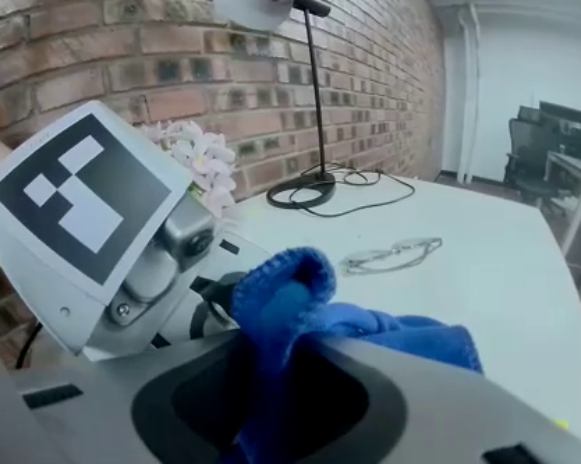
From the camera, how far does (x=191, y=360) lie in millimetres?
66

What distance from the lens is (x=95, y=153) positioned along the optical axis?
5.7 cm

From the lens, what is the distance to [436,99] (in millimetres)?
1867

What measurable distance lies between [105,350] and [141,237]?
5.4 cm

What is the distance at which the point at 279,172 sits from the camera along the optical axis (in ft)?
1.774

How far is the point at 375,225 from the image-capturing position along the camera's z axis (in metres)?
0.332

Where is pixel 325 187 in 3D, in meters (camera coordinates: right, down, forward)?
(0.081, -0.102, 0.475)

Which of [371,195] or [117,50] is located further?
[371,195]

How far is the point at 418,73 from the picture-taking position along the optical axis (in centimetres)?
123.3

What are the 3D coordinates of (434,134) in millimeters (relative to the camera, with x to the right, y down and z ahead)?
(1635, -1073, 1988)

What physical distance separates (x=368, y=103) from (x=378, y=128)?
15.5 centimetres

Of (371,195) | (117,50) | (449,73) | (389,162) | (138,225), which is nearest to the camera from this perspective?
(138,225)

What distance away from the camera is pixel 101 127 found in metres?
0.060

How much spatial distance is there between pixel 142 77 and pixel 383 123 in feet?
3.385

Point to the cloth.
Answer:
(291,314)

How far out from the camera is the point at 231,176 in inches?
17.42

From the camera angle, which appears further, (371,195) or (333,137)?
(333,137)

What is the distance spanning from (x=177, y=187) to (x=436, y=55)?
10.059ft
